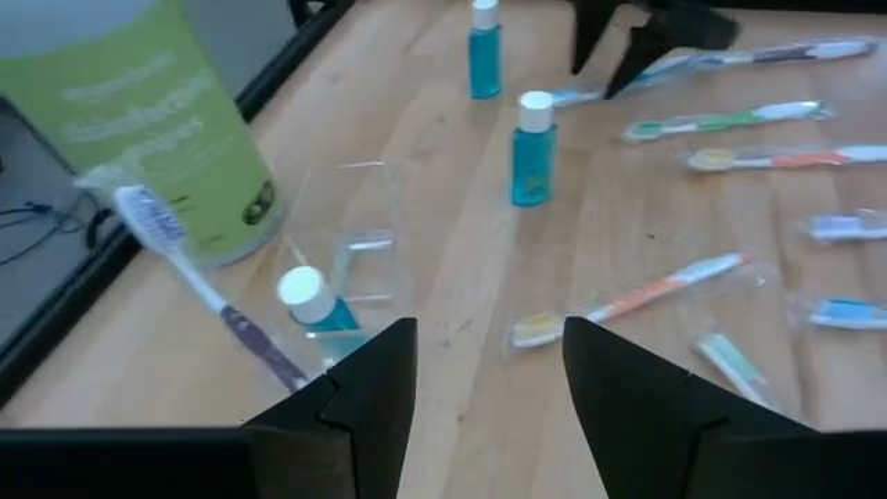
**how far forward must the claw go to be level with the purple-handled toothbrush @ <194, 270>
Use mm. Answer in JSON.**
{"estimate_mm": 90}

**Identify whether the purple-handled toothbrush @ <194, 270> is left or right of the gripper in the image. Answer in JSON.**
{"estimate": "left"}

